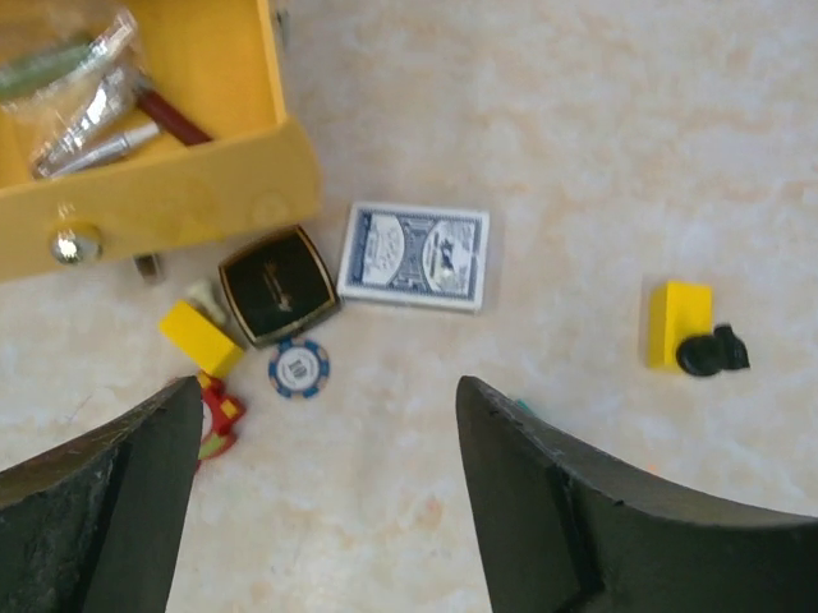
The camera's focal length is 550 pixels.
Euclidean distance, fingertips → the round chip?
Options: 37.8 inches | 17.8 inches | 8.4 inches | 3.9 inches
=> 8.4 inches
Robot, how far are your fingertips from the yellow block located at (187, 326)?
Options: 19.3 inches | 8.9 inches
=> 8.9 inches
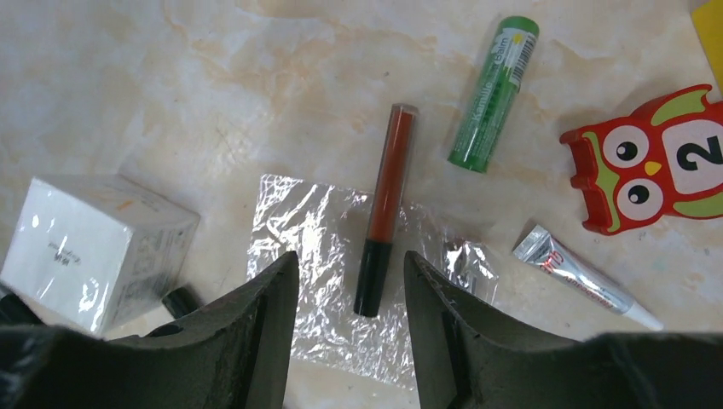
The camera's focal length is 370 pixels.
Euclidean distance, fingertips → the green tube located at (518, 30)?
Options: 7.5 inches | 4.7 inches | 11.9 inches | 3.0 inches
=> 4.7 inches
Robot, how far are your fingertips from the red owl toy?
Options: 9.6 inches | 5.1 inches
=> 5.1 inches
